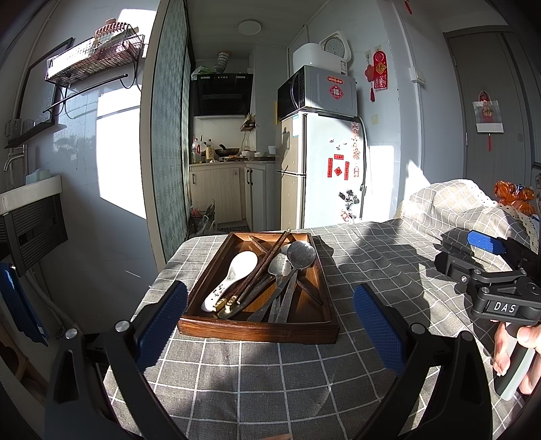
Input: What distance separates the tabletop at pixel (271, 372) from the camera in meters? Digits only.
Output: 0.162
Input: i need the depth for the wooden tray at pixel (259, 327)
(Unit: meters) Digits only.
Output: 0.192
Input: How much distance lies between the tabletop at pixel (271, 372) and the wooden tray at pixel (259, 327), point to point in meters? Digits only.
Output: 0.050
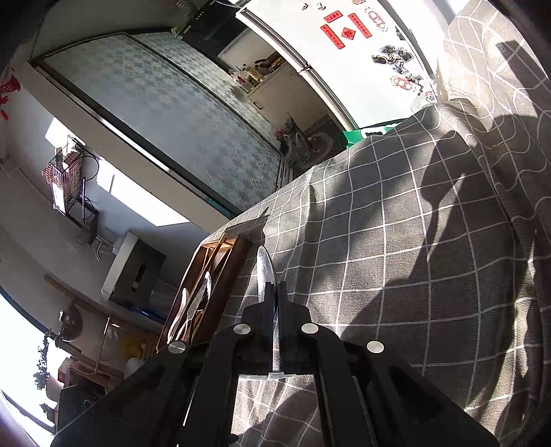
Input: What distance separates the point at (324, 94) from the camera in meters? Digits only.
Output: 0.598
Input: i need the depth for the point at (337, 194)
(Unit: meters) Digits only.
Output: 0.268
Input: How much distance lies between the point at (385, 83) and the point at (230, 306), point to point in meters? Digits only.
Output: 0.790
